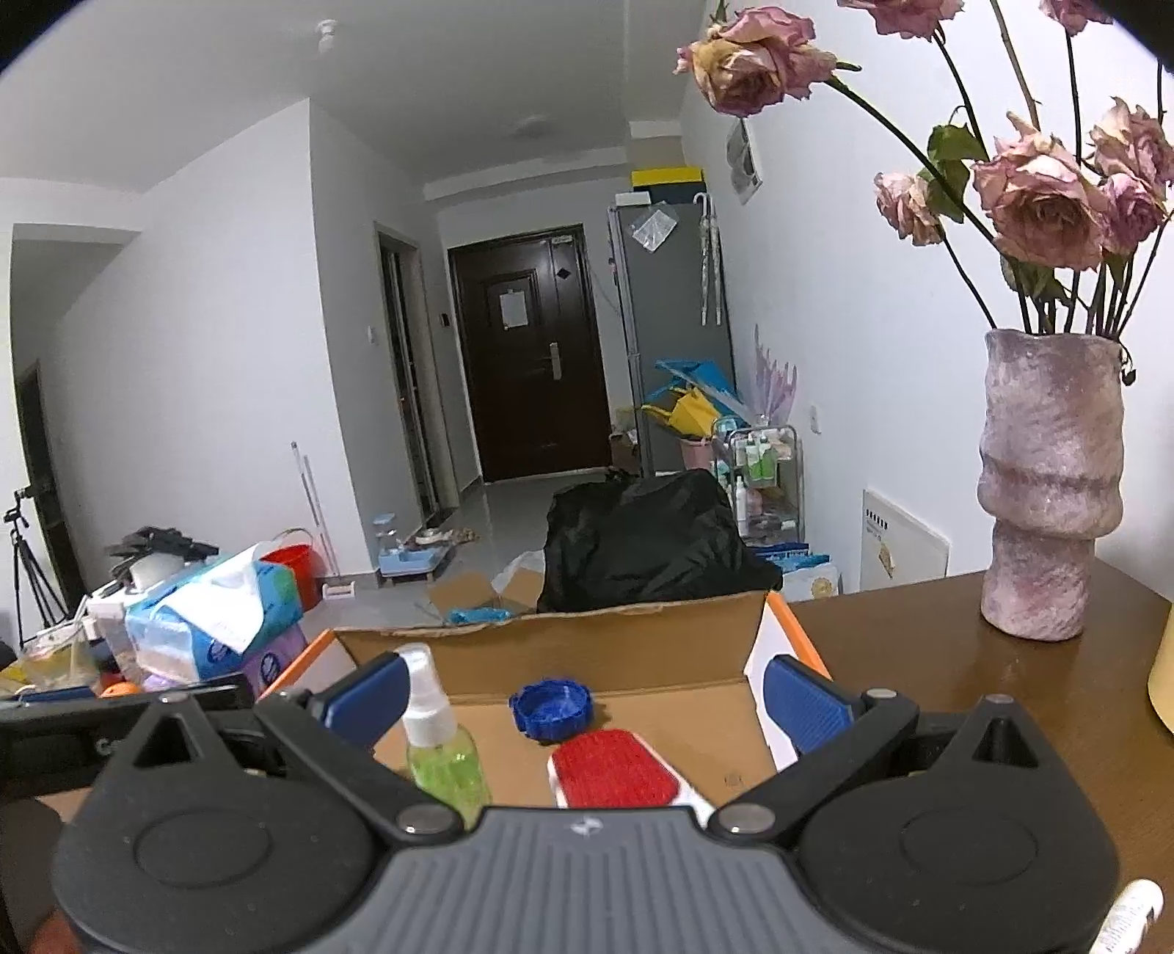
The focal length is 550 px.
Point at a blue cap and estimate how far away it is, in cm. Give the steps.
Position in the image: (552, 710)
Opposite edges: (514, 721), (591, 699)
Size in the image = sqrt((591 - 514)^2 + (721 - 699)^2) = 80 px
Physical size ≈ 5.3 cm
Distance = focal length * physical size / size in the image = 550 * 5.3 / 80 = 36.4 cm
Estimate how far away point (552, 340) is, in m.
4.408
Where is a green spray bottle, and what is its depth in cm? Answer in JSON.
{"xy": [442, 753], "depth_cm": 21.4}
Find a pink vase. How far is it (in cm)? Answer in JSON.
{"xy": [1054, 452], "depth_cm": 27.6}
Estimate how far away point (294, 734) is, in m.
0.071
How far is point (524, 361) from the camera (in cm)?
446.8
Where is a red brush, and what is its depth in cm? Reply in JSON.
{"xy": [605, 766], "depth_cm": 24.8}
